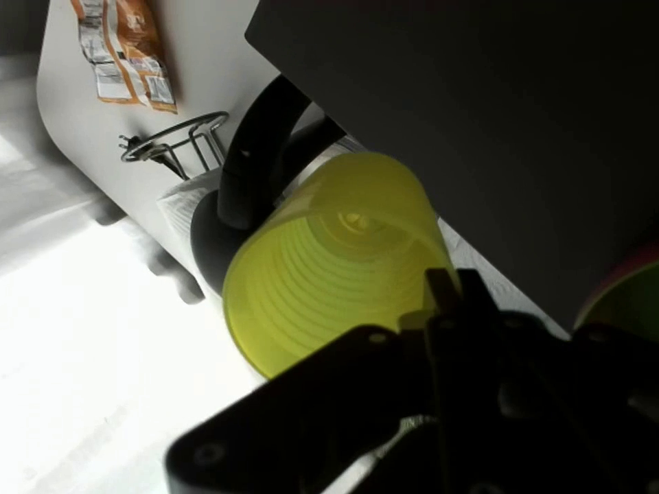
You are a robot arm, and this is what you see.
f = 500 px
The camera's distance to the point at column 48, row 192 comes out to 31 inches.
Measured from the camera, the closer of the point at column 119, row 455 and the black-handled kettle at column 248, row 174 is the black-handled kettle at column 248, row 174.
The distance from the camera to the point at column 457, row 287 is 6 inches.
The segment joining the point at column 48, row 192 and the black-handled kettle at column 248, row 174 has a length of 21 inches.
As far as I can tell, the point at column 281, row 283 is 8 inches from the camera.
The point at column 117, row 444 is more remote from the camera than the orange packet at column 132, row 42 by 4 inches.
